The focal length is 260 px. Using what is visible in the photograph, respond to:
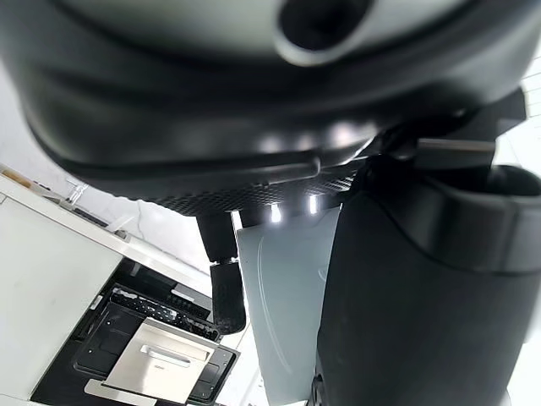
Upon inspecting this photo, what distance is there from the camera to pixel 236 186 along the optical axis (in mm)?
69

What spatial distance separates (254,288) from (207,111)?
0.07 m

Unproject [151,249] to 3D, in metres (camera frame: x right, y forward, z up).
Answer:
(-0.473, 0.924, -0.129)

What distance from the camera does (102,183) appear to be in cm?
6.1

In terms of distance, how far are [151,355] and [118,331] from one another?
153 millimetres

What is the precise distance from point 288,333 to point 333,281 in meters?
0.04

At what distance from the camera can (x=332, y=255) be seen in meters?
0.07

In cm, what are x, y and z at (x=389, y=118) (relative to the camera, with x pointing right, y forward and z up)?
(2.2, 5.3, 2.0)

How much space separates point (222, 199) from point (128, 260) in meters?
0.96

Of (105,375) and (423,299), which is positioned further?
(105,375)

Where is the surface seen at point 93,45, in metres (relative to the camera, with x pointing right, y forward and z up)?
(-0.031, 0.042, 0.028)

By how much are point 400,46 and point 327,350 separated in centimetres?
7.7

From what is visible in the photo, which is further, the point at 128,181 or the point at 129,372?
the point at 129,372

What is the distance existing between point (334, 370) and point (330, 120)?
0.07m

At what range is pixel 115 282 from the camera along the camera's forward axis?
2.927 feet

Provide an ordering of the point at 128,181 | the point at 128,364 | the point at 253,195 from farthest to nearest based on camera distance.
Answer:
the point at 128,364 → the point at 253,195 → the point at 128,181

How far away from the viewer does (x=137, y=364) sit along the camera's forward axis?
0.97 m

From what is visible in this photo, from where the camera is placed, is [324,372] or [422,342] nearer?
[422,342]

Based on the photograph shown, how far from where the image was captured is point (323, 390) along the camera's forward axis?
0.265 feet

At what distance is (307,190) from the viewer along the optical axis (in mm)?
88

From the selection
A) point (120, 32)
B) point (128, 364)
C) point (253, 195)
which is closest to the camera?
point (120, 32)

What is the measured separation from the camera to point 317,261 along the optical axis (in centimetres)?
9.8

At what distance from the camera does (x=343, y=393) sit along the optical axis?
0.231 feet
